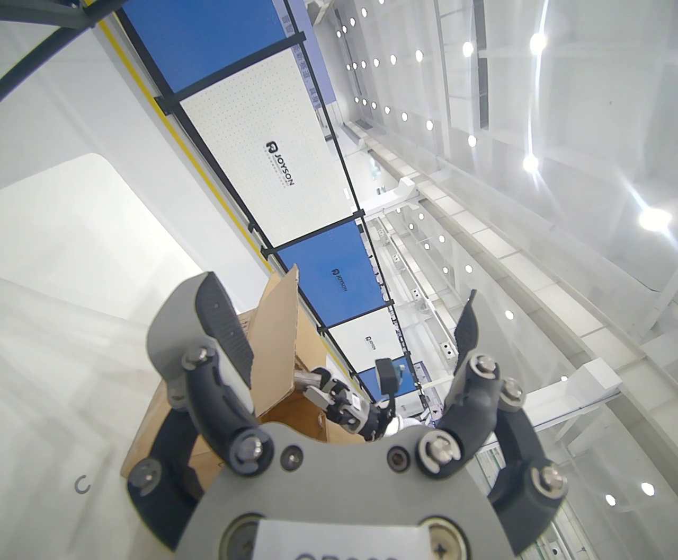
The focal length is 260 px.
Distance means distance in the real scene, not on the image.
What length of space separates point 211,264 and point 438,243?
22.430ft

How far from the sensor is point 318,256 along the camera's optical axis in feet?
10.162

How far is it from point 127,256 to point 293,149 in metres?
2.171

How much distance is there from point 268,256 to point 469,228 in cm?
512.4

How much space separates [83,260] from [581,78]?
183.67 inches

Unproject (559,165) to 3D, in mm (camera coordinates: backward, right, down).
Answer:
(-3676, 3283, -1758)

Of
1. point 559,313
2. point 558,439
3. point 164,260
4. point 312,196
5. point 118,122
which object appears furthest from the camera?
point 558,439

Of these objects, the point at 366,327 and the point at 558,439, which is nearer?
the point at 366,327

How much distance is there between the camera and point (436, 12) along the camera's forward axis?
159.11 inches

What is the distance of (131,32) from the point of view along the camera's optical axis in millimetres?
1571

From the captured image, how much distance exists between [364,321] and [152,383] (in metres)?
3.666

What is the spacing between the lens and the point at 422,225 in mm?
7796

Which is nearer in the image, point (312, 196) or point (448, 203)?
point (312, 196)

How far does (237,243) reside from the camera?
2.349 m

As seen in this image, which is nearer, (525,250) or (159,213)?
(159,213)

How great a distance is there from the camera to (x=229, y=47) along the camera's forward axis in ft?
5.656

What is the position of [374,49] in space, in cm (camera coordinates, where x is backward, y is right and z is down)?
(-613.1, 75.0, -585.1)

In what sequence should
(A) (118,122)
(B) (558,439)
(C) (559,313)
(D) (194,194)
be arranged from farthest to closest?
(B) (558,439), (C) (559,313), (D) (194,194), (A) (118,122)

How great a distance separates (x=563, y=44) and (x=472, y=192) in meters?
3.333

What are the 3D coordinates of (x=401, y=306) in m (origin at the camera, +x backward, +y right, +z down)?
(-7.010, 1.587, 0.715)

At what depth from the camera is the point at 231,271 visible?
6.835 ft

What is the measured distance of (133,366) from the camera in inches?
14.17

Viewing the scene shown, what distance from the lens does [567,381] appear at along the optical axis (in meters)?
4.674
